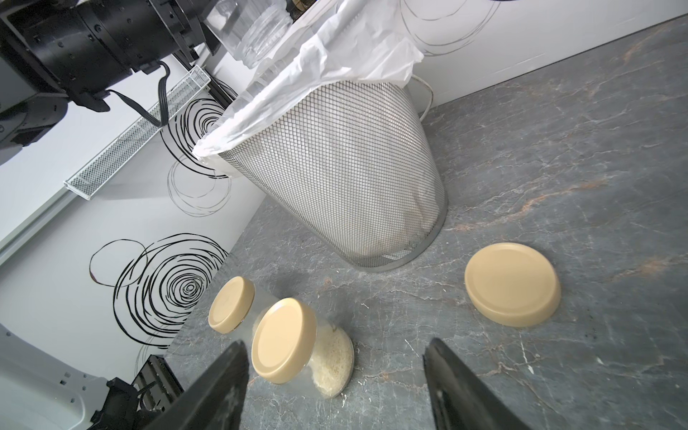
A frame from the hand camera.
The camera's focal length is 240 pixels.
1. How long is the jar @ x=302, y=350, measured along its longest visible side, in centimeters? Leave out the unit.
13.0
2. Distance between the jar @ x=302, y=350 and the tan lid @ x=512, y=282 please
Answer in centimeters. Leave out the unit.
23.0
